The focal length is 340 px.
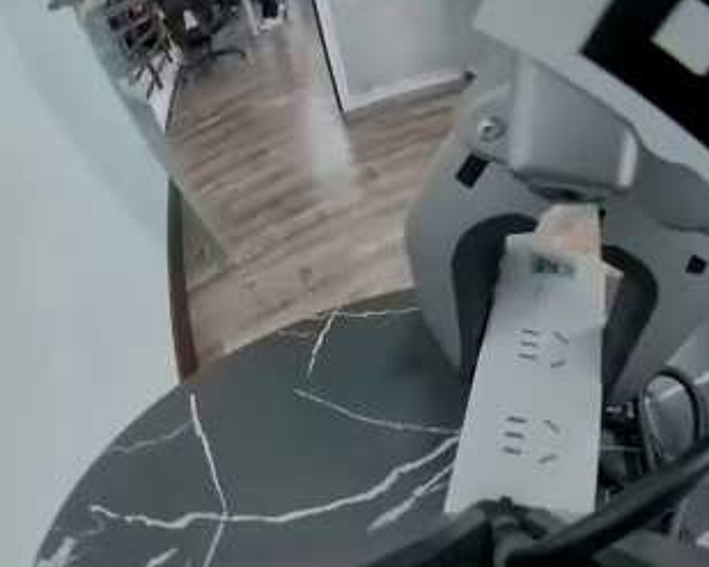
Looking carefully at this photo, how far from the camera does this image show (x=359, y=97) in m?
2.01

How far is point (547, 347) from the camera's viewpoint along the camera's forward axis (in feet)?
0.42

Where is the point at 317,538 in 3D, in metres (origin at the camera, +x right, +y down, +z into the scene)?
(-0.025, 0.110, 0.136)

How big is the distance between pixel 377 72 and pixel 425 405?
2.17 m

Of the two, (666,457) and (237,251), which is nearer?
(666,457)

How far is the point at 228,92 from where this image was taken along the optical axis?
2784mm

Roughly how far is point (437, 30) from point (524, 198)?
2270 mm

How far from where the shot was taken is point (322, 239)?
52.82 inches

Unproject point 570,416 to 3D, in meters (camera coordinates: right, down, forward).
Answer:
(0.080, 0.051, 0.107)

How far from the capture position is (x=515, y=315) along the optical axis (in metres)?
0.14

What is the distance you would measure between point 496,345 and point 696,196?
0.317 feet

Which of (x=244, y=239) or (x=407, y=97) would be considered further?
(x=407, y=97)

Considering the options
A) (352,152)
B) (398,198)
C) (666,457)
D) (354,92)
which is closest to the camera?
(666,457)

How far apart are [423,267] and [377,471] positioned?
3.74 inches

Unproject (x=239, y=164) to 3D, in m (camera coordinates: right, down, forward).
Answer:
(-0.612, -0.615, 1.905)

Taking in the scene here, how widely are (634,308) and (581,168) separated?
0.247 ft

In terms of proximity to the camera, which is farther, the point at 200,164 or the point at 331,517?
the point at 200,164

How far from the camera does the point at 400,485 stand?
0.456 feet

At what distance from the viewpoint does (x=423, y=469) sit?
0.14m

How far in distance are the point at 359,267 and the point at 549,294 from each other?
106.3cm

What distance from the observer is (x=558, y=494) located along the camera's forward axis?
0.10 meters

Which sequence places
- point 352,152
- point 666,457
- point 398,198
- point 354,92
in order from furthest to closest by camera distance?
1. point 354,92
2. point 352,152
3. point 398,198
4. point 666,457

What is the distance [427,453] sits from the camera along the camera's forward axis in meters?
0.14
